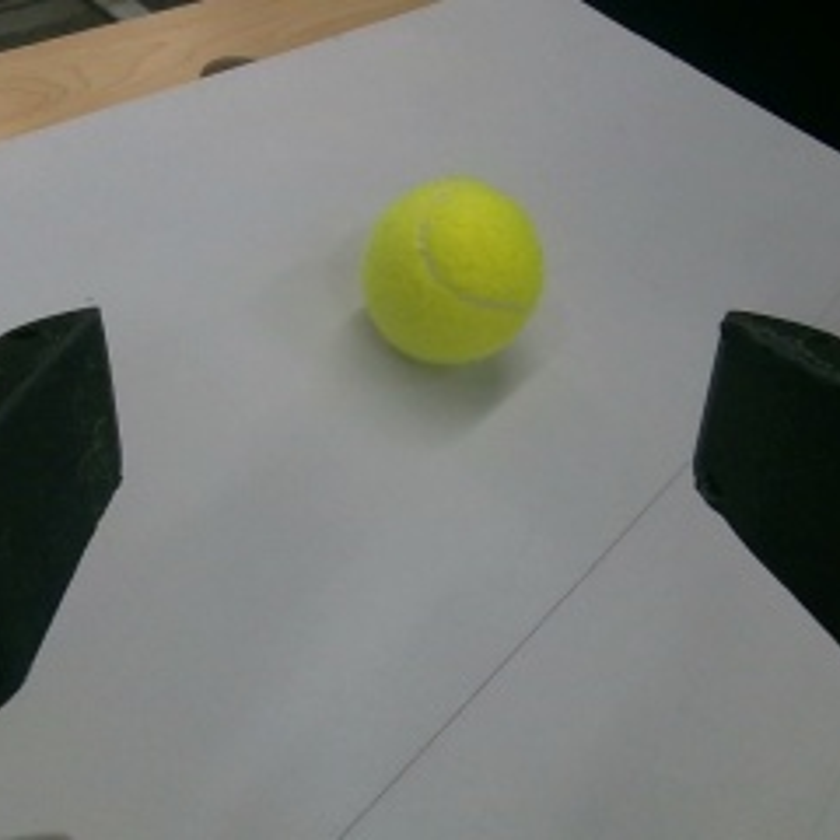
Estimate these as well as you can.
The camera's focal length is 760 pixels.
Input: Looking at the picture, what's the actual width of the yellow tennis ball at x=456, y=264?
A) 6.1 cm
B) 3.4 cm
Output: A
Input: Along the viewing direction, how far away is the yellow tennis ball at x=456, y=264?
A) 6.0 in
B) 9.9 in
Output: B
